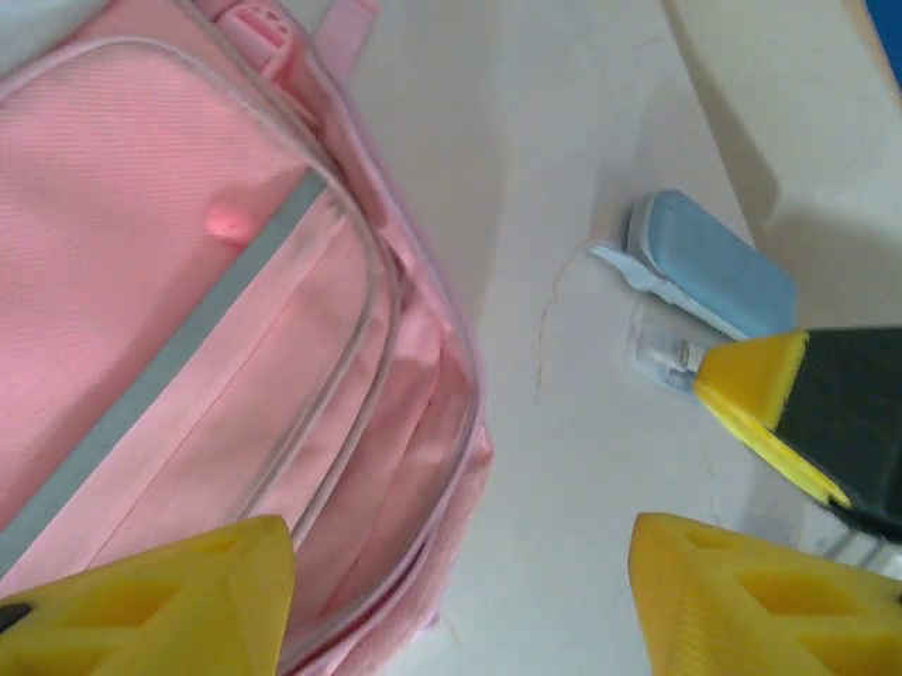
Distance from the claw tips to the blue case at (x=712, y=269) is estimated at 40.1cm.
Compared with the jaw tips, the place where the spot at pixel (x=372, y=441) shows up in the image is higher.
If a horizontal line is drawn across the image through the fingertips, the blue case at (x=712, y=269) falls above it.
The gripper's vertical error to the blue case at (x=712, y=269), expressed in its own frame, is 6.7cm down.
